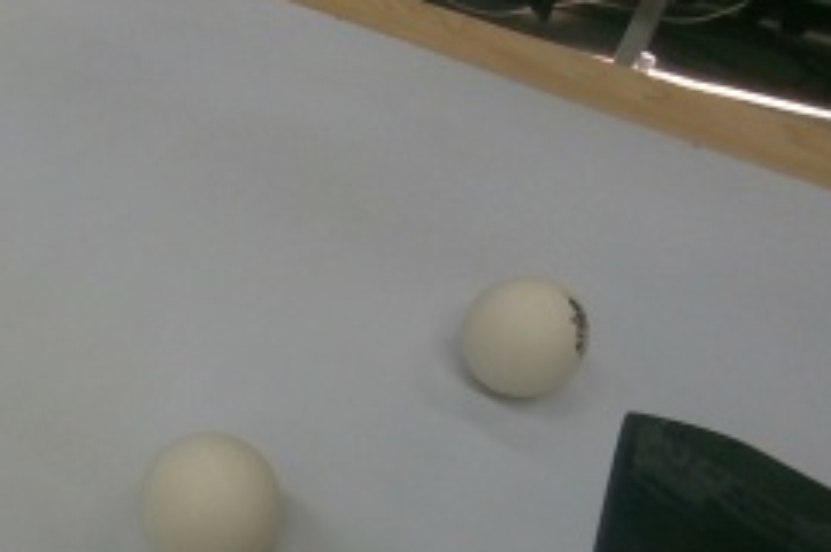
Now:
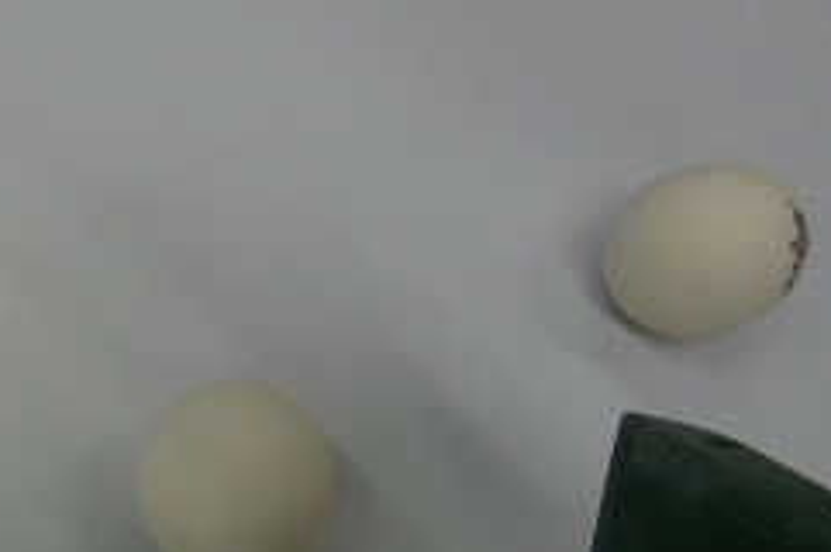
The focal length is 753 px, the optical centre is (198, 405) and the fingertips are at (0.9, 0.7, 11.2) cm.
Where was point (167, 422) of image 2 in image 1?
[158, 459]
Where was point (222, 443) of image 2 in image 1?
[199, 465]
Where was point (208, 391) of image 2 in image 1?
[187, 437]
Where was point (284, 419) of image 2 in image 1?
[247, 456]
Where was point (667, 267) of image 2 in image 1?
[498, 343]
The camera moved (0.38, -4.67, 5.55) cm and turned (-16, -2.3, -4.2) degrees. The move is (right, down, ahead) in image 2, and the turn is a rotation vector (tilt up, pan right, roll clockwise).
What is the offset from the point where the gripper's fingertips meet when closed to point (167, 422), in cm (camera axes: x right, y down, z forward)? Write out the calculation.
Same point in image 1: (158, 459)
Lens distortion: small
Corrected for the turn = (158, 459) rotated by (16, 2.3, 4.2) degrees = (192, 245)
Shift in y = 245 − 422 = -177 px
Pixels from centre = 245 − 405 = -160 px
Depth = (focal length × move down − pixels from centre × move ahead) / shift = (753 × (-4.67) − (-160) × 5.55) / (-177) = (-3516.51 − (-888)) / (-177) = -2628.51 / (-177) = 14.9 cm
Right of the camera = (x − centre x) × depth / focal length = (167 − 198) × 14.9 / 753 = -0.6 cm
Down from the camera = (y − centre y) × depth / focal length = (422 − 405) × 14.9 / 753 = 0.3 cm
From the fingertips = (right, down, depth) − fingertips = (-0.6, 0.3, 14.9) − (0.9, 0.7, 11.2) = (-1.5, -0.4, 3.7) cm
Between the fingers? no
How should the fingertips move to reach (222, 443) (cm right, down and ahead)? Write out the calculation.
Same point in image 1: (199, 465)
Lens distortion: small
Corrected for the turn = (199, 465) rotated by (16, 2.3, 4.2) degrees = (233, 254)
Shift in y = 254 − 443 = -189 px
Pixels from centre = 254 − 405 = -151 px
Depth = (focal length × move down − pixels from centre × move ahead) / shift = (753 × (-4.67) − (-151) × 5.55) / (-189) = (-3516.51 − (-838.05)) / (-189) = -2678.46 / (-189) = 14.2 cm
Right of the camera = (x − centre x) × depth / focal length = (222 − 198) × 14.2 / 753 = 0.5 cm
Down from the camera = (y − centre y) × depth / focal length = (443 − 405) × 14.2 / 753 = 0.7 cm
From the fingertips = (right, down, depth) − fingertips = (0.5, 0.7, 14.2) − (0.9, 0.7, 11.2) = (-0.4, 0.0, 3.0) cm
Between the fingers? no
